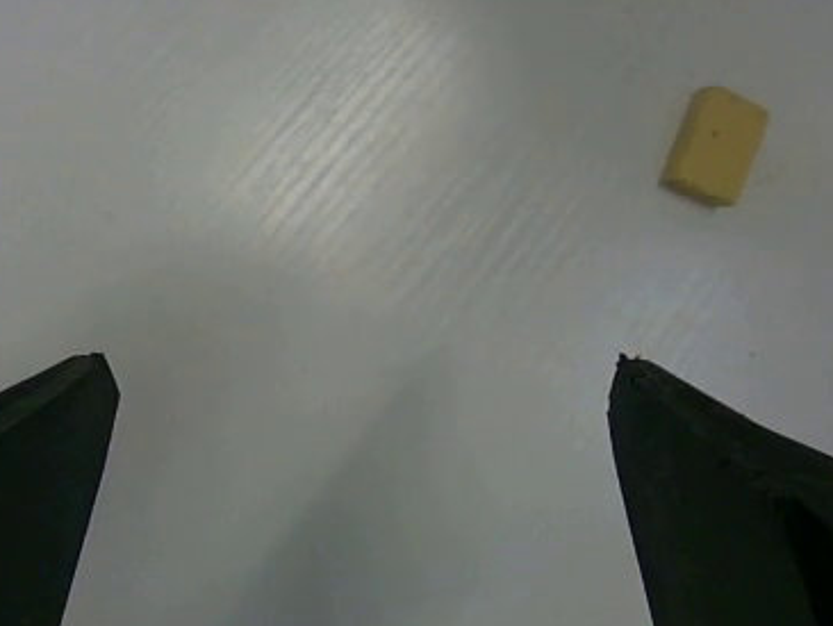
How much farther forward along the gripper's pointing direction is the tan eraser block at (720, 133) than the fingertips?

about 0.127 m

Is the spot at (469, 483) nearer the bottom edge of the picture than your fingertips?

yes

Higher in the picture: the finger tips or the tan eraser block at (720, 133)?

the tan eraser block at (720, 133)

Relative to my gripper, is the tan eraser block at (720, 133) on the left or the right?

right

